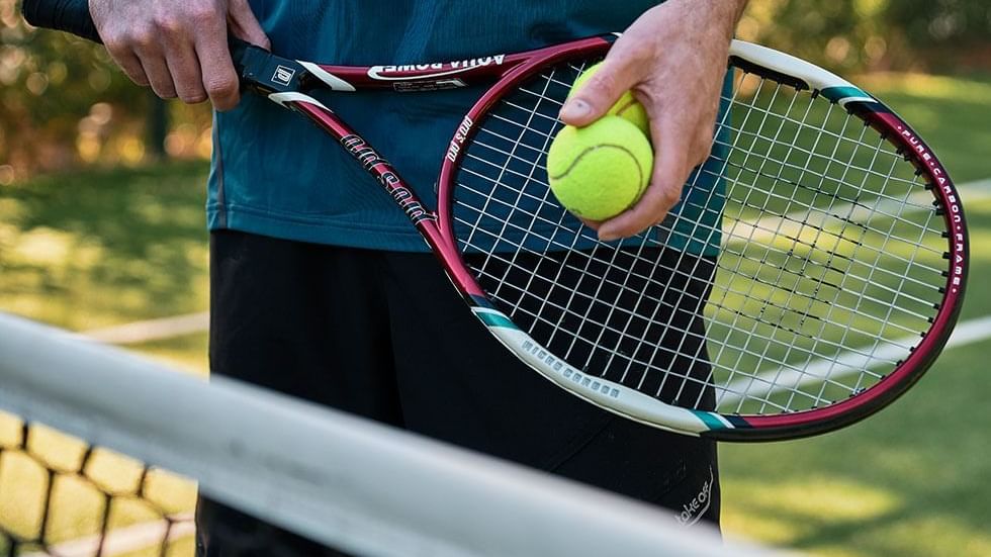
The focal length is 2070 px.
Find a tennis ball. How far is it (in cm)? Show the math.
Pixel: (600, 167)
Opposite edges: (552, 191), (649, 142)
Apparent size = sqrt((649 - 552)^2 + (191 - 142)^2) = 109 px
Physical size: about 6.5 cm
Distance = focal length * physical size / apparent size = 2070 * 6.5 / 109 = 123.4 cm
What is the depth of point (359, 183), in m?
1.345
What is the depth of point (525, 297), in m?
1.312
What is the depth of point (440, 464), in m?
0.887
